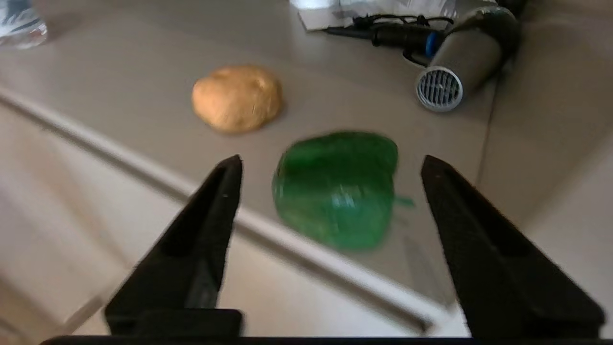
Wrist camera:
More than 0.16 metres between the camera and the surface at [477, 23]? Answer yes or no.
yes
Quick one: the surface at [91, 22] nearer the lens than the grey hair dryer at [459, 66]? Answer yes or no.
no
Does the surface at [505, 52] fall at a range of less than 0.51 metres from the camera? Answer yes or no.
yes
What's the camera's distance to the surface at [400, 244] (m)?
0.198 metres
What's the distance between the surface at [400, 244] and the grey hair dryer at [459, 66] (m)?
0.185 metres
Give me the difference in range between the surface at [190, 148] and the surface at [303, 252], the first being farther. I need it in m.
0.042 metres
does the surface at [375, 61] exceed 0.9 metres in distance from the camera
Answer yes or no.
no
